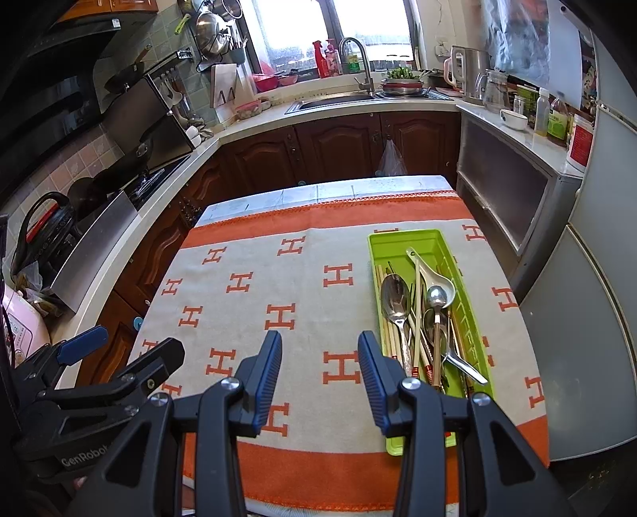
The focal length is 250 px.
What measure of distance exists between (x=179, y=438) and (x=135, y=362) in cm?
5.6

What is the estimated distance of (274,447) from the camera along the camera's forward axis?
9.00 inches

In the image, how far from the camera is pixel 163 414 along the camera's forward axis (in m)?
0.059

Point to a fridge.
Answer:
(589, 278)

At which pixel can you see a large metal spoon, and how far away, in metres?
(394,296), 0.298 metres

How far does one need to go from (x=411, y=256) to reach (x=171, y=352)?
341 mm

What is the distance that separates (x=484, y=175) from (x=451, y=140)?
0.284 meters

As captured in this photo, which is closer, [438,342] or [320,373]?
[438,342]

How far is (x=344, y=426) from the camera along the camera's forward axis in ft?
0.769

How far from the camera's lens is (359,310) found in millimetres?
333

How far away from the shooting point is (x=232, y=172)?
1047mm

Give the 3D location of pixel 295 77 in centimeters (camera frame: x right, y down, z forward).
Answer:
(-14.7, -120.3, 112.9)

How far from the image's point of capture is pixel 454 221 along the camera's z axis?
1.350 feet

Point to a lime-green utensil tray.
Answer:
(402, 235)

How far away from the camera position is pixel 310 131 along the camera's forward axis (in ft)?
2.980

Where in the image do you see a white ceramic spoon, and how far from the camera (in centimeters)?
(438, 282), 31.9 centimeters

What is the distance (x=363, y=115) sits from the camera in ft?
2.761

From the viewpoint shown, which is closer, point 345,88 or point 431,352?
point 431,352

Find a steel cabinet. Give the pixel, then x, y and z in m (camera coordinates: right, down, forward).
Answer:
(506, 179), at (0.614, -0.311, 0.581)

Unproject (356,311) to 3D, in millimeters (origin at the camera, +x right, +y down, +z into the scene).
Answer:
(52, 52, 333)

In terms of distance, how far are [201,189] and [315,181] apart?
0.524m
